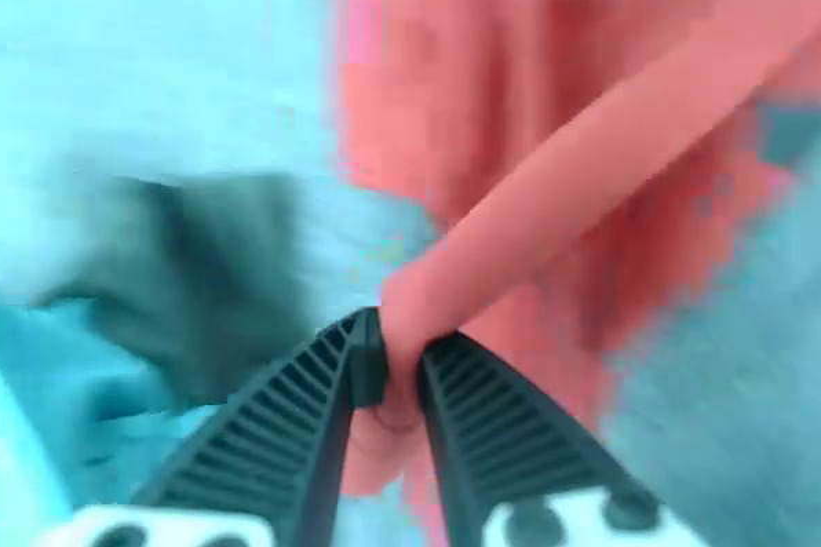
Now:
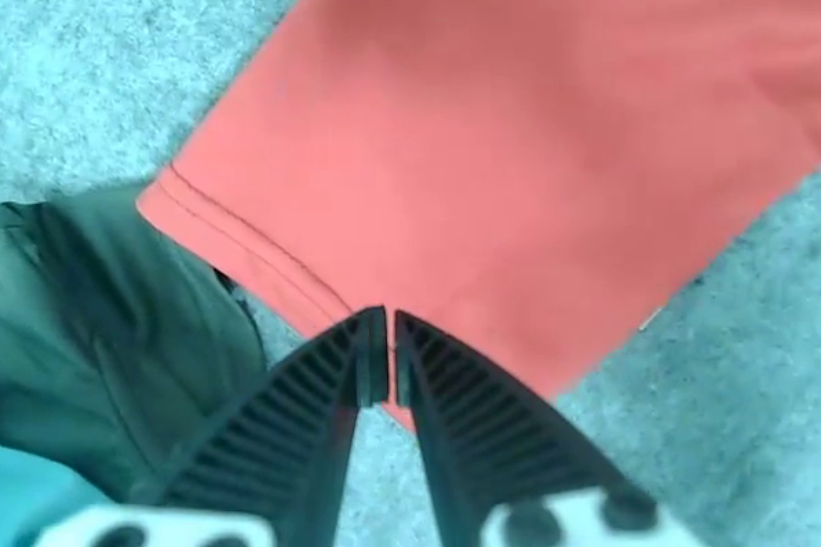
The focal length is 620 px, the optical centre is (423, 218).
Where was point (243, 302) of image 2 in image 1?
[293, 284]
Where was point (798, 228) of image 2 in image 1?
[789, 263]
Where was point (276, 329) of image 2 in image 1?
[316, 313]
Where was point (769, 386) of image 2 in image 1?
[767, 423]
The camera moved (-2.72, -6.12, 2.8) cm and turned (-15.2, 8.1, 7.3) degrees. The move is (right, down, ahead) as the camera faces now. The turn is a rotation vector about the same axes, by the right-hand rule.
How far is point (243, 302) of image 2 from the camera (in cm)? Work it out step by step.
Same point in image 1: (293, 284)
Lens distortion: small
With the camera's turn undone = (293, 284) rotated by (15.2, -8.1, -7.3) degrees = (196, 141)
Parallax in y = 141 - 302 = -161 px
Pixels from centre = 141 - 218 = -77 px
Depth = (focal length * move down - pixels from centre * move ahead) / parallax = (620 * (-6.12) - (-77) * 2.8) / (-161) = (-3794.4 - (-215.6)) / (-161) = -3578.8 / (-161) = 22.2 cm
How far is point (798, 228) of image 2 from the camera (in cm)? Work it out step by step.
Same point in image 1: (789, 263)
Lens distortion: small
With the camera's turn undone = (789, 263) rotated by (15.2, -8.1, -7.3) degrees = (679, 60)
Parallax in y = 60 - 228 = -168 px
Pixels from centre = 60 - 218 = -158 px
Depth = (focal length * move down - pixels from centre * move ahead) / parallax = (620 * (-6.12) - (-158) * 2.8) / (-168) = (-3794.4 - (-442.4)) / (-168) = -3352 / (-168) = 20.0 cm
